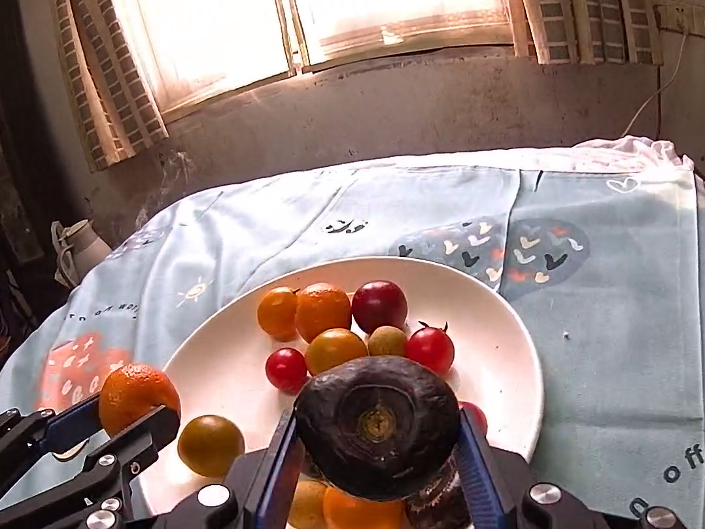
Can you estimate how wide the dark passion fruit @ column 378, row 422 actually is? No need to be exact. 5 centimeters
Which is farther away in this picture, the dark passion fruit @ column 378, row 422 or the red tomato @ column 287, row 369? the red tomato
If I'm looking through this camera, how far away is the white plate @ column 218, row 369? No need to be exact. 29 centimeters
